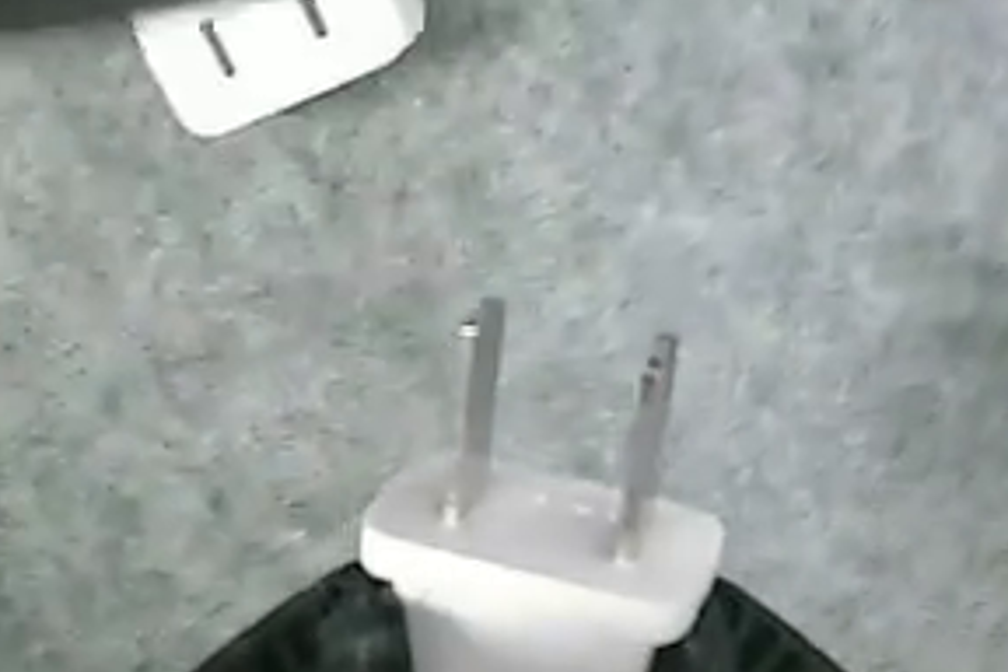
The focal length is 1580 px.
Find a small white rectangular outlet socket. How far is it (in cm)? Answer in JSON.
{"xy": [281, 50], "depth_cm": 19.2}
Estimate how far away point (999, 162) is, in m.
0.22
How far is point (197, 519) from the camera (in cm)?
23.9
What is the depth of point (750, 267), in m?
0.22
